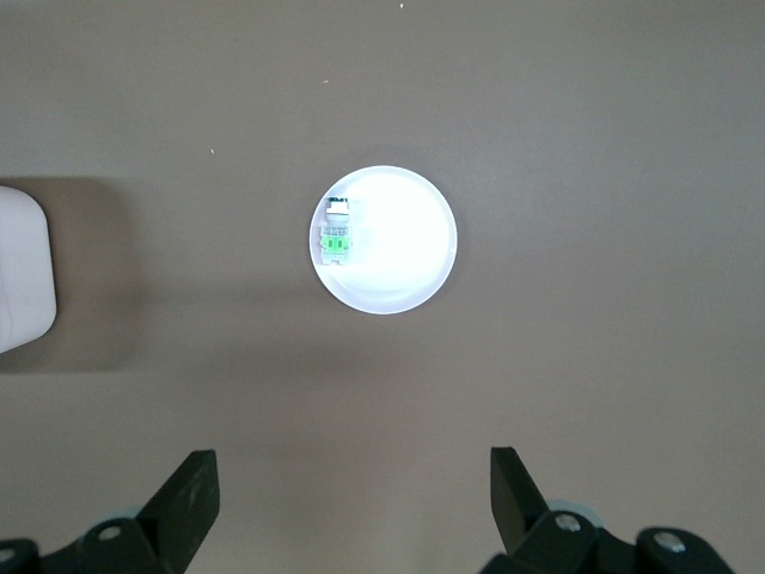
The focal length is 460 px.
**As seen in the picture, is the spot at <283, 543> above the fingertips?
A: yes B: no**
B

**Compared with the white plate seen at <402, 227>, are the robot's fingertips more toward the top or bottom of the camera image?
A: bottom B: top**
A

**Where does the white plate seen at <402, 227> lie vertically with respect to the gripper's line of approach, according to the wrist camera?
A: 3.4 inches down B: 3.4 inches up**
B

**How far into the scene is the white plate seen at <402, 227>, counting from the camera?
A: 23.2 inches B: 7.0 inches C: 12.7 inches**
A

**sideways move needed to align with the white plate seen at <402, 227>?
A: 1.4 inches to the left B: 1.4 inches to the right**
B

